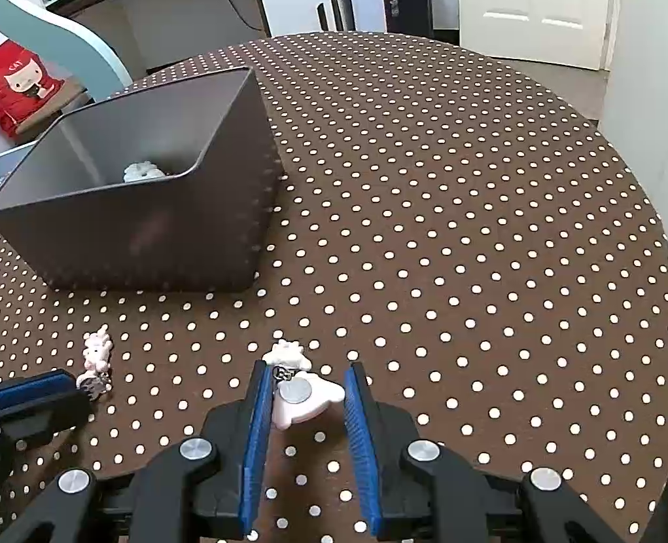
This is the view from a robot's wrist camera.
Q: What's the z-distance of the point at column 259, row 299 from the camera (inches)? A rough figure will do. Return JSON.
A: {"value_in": 7}
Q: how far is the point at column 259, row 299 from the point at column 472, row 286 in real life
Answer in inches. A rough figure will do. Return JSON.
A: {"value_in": 4}
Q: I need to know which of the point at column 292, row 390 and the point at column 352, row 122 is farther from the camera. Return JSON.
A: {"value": "point at column 352, row 122"}
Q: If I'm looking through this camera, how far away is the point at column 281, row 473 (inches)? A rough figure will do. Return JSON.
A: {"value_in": 5}
